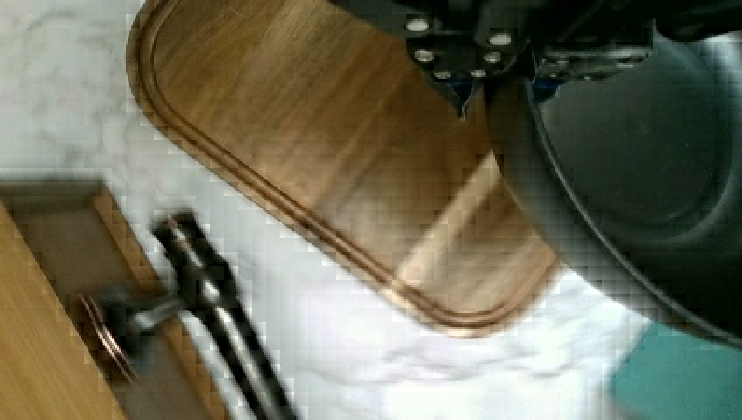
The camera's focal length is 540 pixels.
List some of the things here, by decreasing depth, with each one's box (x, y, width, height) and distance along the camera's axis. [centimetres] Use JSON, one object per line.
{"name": "teal cloth", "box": [611, 324, 131, 96], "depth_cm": 34.7}
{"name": "wooden cutting board", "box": [128, 0, 432, 336], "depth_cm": 33.9}
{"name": "wooden drawer", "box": [0, 182, 228, 238], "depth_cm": 27.1}
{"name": "black metal drawer handle", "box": [79, 212, 217, 208], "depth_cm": 25.3}

